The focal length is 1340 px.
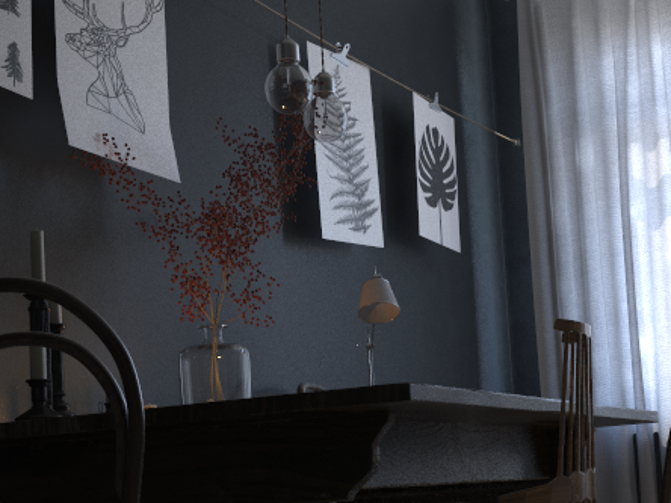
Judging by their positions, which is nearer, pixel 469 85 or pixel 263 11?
pixel 263 11

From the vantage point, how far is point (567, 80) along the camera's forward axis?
6014mm

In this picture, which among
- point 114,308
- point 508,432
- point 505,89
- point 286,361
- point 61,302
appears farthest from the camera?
point 505,89

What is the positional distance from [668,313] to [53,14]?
3132mm

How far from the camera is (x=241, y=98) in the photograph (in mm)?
4293

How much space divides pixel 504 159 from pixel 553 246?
0.58 metres

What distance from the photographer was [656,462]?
5603 millimetres

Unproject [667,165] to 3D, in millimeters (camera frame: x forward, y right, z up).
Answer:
(5793, 1450, 382)

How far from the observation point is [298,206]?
4.53m

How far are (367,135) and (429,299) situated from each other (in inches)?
33.7

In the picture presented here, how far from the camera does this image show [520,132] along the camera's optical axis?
6287 mm

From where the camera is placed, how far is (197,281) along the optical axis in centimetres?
362

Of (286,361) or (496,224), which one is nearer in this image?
(286,361)

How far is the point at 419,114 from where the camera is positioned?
5.27 m

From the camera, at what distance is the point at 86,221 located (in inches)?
139

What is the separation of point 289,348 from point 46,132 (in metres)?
1.22

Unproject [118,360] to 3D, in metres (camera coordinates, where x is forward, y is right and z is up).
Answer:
(2.09, -0.33, -0.17)

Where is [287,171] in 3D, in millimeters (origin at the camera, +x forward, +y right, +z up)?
(4498, -151, 261)

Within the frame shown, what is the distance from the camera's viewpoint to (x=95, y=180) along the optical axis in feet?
11.7

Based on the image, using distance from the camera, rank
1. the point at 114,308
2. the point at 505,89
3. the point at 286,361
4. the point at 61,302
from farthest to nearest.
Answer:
1. the point at 505,89
2. the point at 286,361
3. the point at 114,308
4. the point at 61,302

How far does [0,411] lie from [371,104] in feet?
7.15

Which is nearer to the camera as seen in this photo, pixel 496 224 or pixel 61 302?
pixel 61 302

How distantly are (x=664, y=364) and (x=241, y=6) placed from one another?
2.44m
